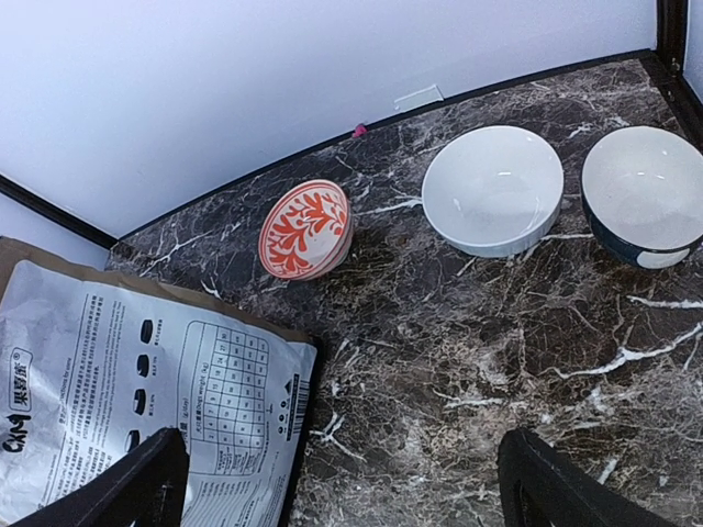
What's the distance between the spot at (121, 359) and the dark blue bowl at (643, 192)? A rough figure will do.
16 in
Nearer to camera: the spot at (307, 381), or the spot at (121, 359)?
the spot at (121, 359)
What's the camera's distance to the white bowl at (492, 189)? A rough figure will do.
12 in
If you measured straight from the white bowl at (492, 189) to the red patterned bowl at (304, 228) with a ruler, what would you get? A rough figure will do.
8 in
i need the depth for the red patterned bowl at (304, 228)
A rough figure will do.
17 in
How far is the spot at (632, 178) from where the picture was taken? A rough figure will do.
9 in
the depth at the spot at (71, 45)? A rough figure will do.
15 in
